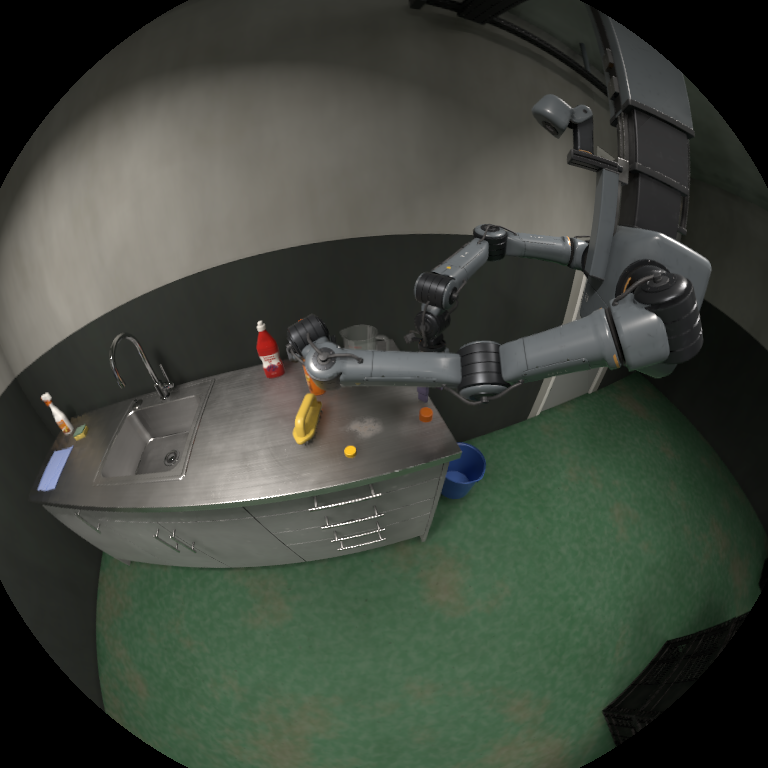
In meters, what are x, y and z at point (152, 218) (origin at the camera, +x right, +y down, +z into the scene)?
(-0.810, -0.579, 0.513)

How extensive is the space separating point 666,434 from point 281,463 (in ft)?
10.867

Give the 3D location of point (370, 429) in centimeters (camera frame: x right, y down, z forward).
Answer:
(-3.7, 12.6, 71.1)

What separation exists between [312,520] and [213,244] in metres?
0.993

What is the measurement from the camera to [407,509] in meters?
0.866

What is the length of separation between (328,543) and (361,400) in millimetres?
630

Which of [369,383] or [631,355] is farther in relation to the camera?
[369,383]

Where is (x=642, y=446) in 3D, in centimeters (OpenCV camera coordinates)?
(234.2, 56.6, 146.9)

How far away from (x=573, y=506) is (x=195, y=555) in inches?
85.04

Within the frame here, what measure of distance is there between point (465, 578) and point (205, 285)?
5.770ft

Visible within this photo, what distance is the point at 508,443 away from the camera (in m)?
1.722

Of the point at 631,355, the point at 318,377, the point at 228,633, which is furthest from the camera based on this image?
the point at 228,633

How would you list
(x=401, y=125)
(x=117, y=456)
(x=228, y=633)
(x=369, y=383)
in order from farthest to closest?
(x=228, y=633), (x=117, y=456), (x=401, y=125), (x=369, y=383)

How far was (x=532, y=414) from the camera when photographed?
187.6 centimetres

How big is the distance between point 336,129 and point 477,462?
67.23 inches

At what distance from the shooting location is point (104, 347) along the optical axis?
2.204ft

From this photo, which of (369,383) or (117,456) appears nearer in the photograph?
(369,383)

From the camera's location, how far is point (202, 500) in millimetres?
515

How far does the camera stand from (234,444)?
670mm

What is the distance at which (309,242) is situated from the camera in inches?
30.70

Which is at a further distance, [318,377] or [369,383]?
[369,383]

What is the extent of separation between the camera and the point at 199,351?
34.43 inches

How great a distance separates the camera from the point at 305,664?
2.205 feet
